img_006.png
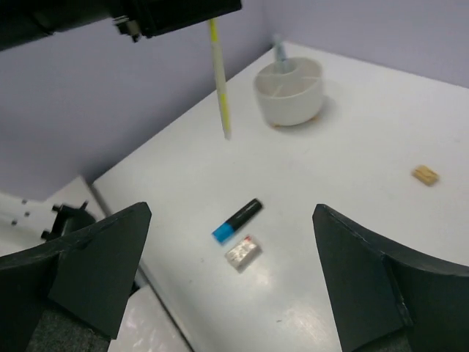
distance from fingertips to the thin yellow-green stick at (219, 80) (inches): 6.9
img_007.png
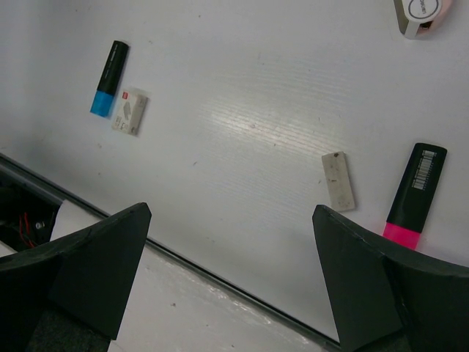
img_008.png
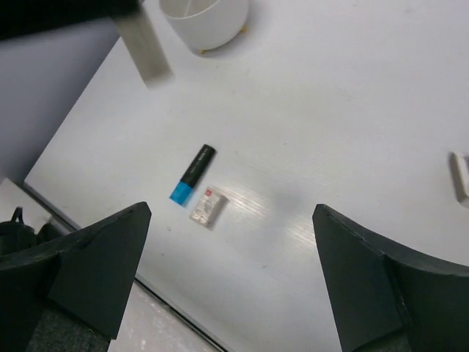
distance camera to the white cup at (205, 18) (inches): 18.3
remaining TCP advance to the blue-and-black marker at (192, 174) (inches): 8.3
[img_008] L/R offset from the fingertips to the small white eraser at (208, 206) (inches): 1.7 to the left
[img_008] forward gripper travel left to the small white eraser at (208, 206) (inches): 6.1
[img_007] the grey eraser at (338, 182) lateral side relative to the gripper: right
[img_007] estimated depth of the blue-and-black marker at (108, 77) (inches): 15.3
